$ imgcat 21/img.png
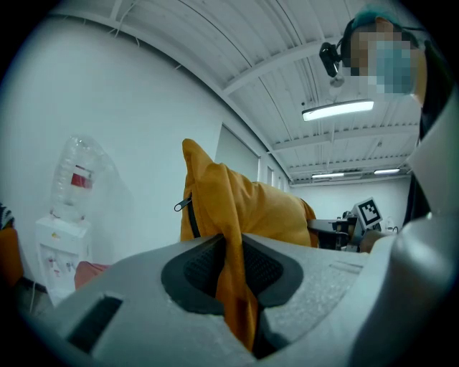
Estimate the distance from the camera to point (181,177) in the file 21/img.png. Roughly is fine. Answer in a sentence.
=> The depth of point (181,177) in the file 21/img.png is 1040 millimeters.
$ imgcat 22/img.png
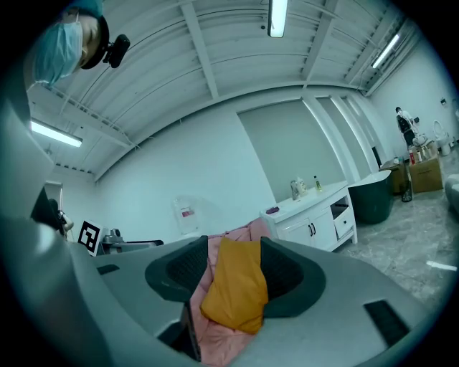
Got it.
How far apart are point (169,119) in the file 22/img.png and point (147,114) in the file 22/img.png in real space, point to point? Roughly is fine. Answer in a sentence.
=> Between point (169,119) in the file 22/img.png and point (147,114) in the file 22/img.png, the distance is 407 millimeters.
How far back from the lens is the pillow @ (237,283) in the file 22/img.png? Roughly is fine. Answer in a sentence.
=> The pillow @ (237,283) in the file 22/img.png is at a depth of 439 millimeters.
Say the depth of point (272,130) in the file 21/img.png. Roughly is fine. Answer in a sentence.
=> Seen from the camera, point (272,130) in the file 21/img.png lies at a depth of 2275 millimeters.
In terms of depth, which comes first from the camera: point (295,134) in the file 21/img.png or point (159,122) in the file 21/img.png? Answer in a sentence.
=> Of point (295,134) in the file 21/img.png and point (159,122) in the file 21/img.png, the shallower in depth is point (159,122) in the file 21/img.png.
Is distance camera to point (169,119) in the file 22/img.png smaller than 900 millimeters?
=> No
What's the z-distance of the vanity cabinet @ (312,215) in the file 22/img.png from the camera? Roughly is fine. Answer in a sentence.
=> As far as I can tell, the vanity cabinet @ (312,215) in the file 22/img.png is 885 millimeters from the camera.
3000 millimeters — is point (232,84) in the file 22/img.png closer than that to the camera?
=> Yes
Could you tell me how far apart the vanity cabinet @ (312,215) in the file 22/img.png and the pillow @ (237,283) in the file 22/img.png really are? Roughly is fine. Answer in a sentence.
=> Measured point to point, the vanity cabinet @ (312,215) in the file 22/img.png and the pillow @ (237,283) in the file 22/img.png are 903 millimeters apart.
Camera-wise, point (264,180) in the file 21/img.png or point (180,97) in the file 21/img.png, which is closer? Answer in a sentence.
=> Between point (264,180) in the file 21/img.png and point (180,97) in the file 21/img.png, the one closer to the camera is point (180,97) in the file 21/img.png.
